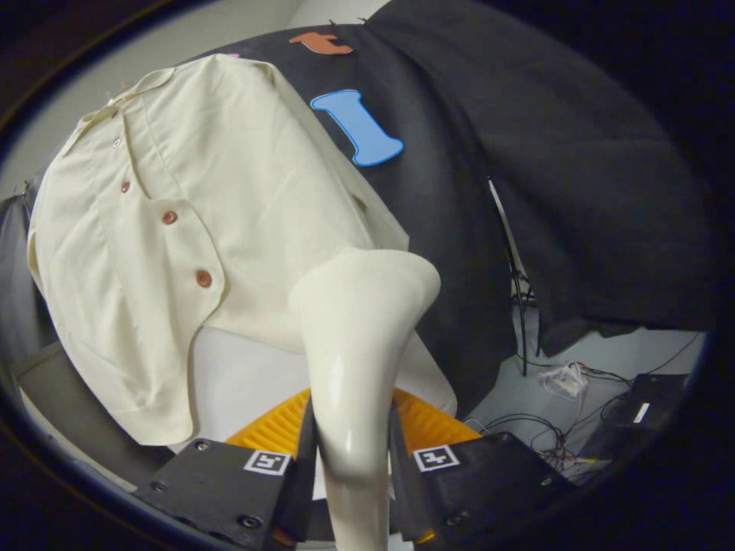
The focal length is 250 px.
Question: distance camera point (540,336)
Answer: About 93.8 cm

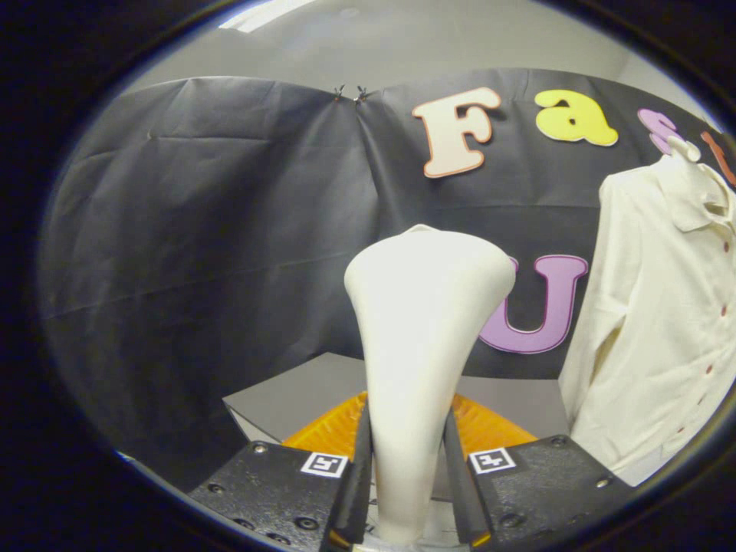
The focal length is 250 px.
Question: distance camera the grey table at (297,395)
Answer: About 38.8 cm

